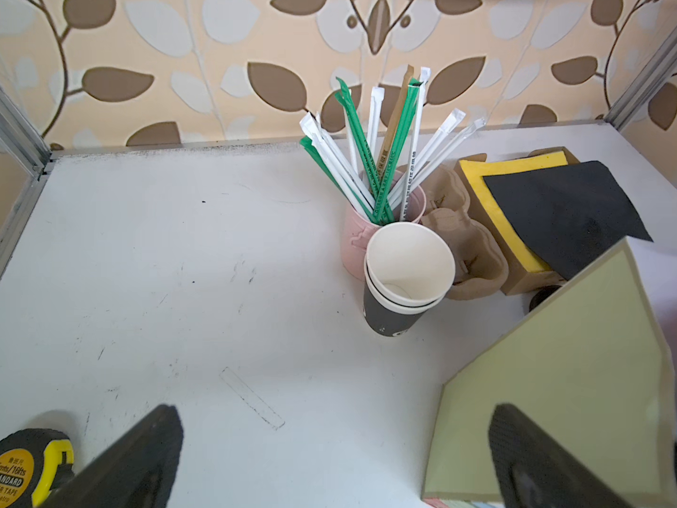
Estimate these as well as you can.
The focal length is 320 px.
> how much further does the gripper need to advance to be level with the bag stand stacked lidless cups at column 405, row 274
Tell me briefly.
About 209 mm.
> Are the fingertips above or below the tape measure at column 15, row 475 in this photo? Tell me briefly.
In the photo, the fingertips are above the tape measure at column 15, row 475.
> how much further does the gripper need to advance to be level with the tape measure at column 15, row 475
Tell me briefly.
About 102 mm.
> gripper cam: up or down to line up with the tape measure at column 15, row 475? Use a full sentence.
Go down to aim at the tape measure at column 15, row 475.
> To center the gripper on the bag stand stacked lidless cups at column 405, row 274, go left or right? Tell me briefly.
Hmm, right.
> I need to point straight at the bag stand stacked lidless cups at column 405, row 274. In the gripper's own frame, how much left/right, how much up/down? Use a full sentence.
Move the gripper 71 mm to the right and 81 mm down.
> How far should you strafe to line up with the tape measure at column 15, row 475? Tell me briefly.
About 276 mm to the left, I think.
